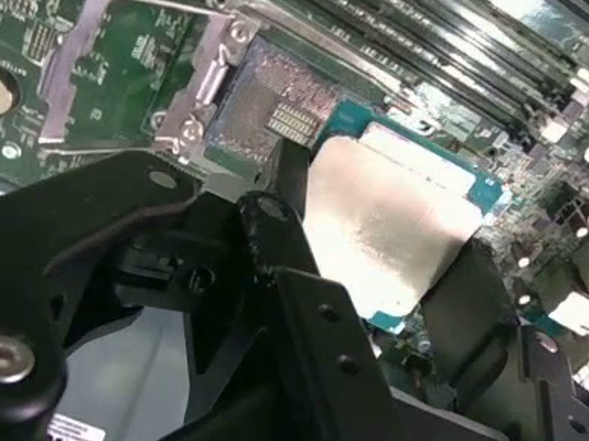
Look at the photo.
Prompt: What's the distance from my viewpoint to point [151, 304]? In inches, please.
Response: 4.1

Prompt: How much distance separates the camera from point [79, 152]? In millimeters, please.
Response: 264

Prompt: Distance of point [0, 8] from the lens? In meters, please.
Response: 0.243

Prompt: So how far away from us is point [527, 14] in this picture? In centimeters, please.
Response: 22.4

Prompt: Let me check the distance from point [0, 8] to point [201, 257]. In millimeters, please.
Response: 190

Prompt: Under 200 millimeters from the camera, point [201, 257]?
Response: Yes.

